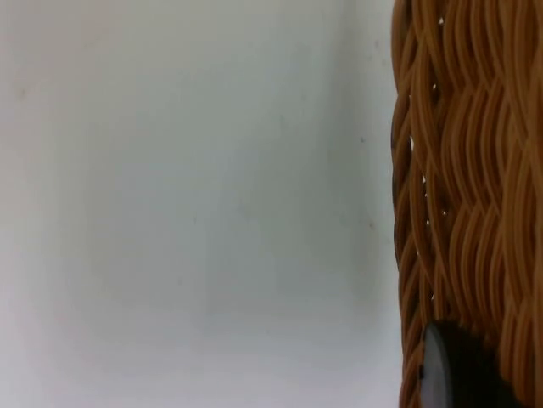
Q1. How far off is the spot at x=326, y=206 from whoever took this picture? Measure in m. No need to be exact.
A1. 0.35 m

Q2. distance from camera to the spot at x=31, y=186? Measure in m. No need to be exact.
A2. 0.26 m

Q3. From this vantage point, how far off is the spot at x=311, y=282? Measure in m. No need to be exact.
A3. 0.34 m

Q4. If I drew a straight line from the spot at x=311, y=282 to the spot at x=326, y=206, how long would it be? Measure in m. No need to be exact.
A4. 0.05 m

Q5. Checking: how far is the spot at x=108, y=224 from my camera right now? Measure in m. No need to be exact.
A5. 0.28 m

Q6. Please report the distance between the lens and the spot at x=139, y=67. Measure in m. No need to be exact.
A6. 0.29 m

